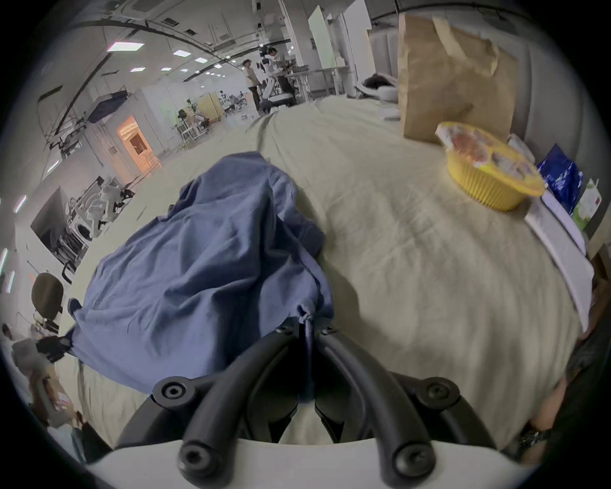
Input: Compare the depth of the surface at [377, 163] and the surface at [247, 257]; which is closer to the camera?
Output: the surface at [247, 257]
Input: Checking: how far is the surface at [434, 199] from my camera right now? I need it in centimeters.
Output: 17.9 centimeters
Input: Check if the surface at [412, 245] is closer to camera than the surface at [396, 204]. Reply YES or NO.
Output: YES
Input: Could you estimate how far the surface at [362, 315] is from the camera? I need it in centimeters.
Output: 12.9 centimeters
Input: depth from camera for the surface at [184, 123]
I need it in centimeters.
Output: 411.1 centimeters
Input: Could you tell me how far apart the surface at [362, 315] and the surface at [434, 199] really are? I need it in centimeters.
Output: 16.4 centimeters
Input: Calculate the distance from the surface at [377, 163] to the surface at [412, 245]. I need it in centimeters.
Output: 15.4 centimeters
Input: I'm wondering how far the surface at [184, 123] is from the surface at [396, 204]. I need it in centimeters.
Output: 681.5 centimeters
